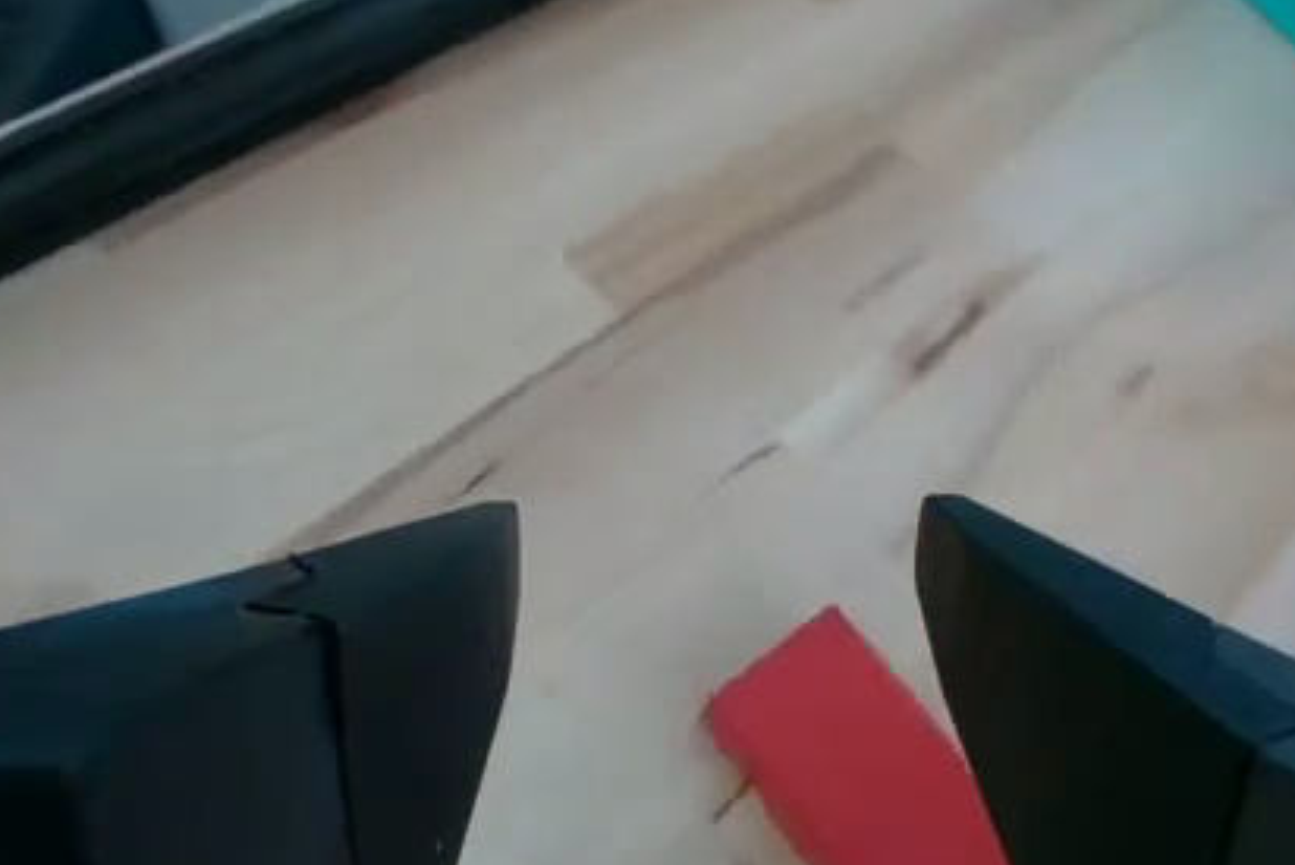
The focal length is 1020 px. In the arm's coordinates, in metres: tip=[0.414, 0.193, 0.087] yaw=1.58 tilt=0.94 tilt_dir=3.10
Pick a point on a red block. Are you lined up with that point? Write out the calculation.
Red block: at (869, 756)
Going straight down, the gripper lands at: (642, 753)
Error right in the picture: about 0.037 m
Error up in the picture: about -0.003 m
Picture right, in the arm's axes = (cos(yaw), sin(yaw)) = (cos(1.58), sin(1.58)) = (-0.009, 1.000)
Picture up, in the arm's axes = (-sin(yaw), cos(yaw)) = (-1.000, -0.009)
Move = error right * picture right + error up * picture up = 0.037 * (-0.009, 1.000) + (-0.003) * (-1.000, -0.009) = (0.003, 0.037) m
New position = tip + move = (0.414, 0.193) + (0.003, 0.037) = (0.417, 0.230) m
Length of the move = sqrt(0.003^2 + 0.037^2) = 0.037 m
Lined up (within 0.02 m)? 0.037 >= 0.02, so no
